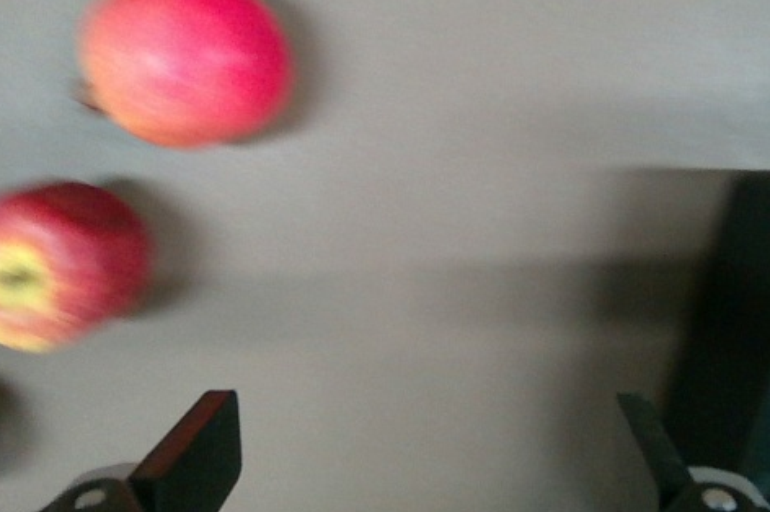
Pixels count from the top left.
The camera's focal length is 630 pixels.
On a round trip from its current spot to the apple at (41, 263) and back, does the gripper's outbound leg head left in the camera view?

yes

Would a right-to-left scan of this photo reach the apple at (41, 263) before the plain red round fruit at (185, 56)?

no

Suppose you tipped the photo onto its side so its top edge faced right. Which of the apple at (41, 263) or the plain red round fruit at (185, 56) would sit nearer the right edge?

the plain red round fruit

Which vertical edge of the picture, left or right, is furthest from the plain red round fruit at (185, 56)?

right

